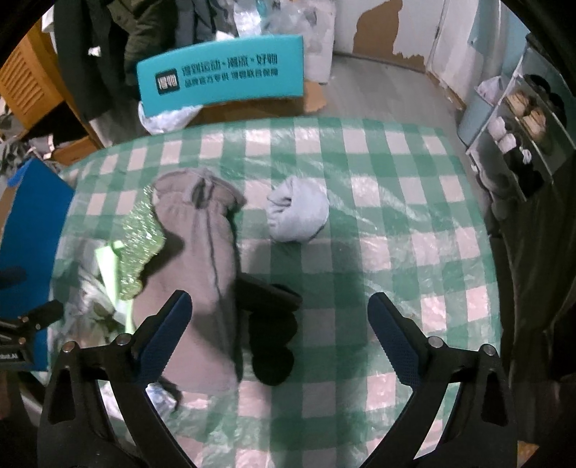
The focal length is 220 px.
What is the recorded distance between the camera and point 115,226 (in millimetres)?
232

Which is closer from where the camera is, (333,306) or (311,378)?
(311,378)

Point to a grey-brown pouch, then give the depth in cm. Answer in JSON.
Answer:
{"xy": [202, 259], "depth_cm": 18.2}

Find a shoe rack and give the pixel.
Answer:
(521,119)

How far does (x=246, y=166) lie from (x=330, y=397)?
0.850 feet

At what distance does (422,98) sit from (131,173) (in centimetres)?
139.7

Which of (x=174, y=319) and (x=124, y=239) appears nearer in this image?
(x=174, y=319)

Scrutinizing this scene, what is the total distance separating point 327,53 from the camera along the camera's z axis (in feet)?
2.441

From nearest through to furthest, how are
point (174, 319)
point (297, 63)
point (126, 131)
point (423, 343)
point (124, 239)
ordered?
point (423, 343) → point (174, 319) → point (124, 239) → point (297, 63) → point (126, 131)

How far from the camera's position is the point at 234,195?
208mm

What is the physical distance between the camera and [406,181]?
0.228 metres

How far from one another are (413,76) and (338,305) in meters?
1.642

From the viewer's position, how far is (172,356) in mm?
156

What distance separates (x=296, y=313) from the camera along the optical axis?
0.196 metres

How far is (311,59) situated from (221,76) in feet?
2.354

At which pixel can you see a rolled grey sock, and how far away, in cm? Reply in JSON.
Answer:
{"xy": [298, 212], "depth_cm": 18.9}

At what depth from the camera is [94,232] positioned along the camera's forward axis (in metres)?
0.225

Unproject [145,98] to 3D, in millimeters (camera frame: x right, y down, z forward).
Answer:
(-287, -291, 351)

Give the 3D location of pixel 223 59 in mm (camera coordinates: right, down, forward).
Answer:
(-106, -328, 317)

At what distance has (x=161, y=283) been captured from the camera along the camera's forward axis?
171 mm
